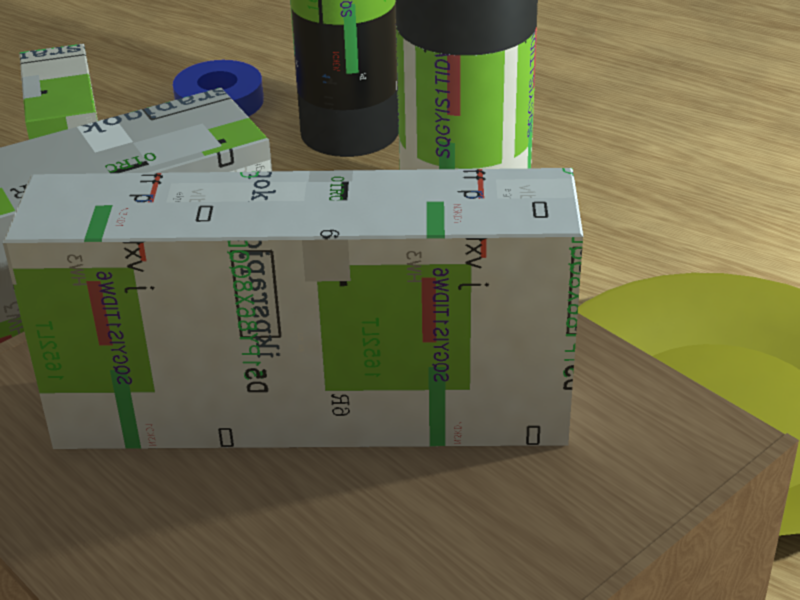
Prompt: Can I get the width of the box at 301,307? Measure in meters. Return JSON.
Response: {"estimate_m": 0.099}

Prompt: What's the physical length of the box at 301,307? Measure in meters. Return JSON.
Response: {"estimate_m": 0.185}

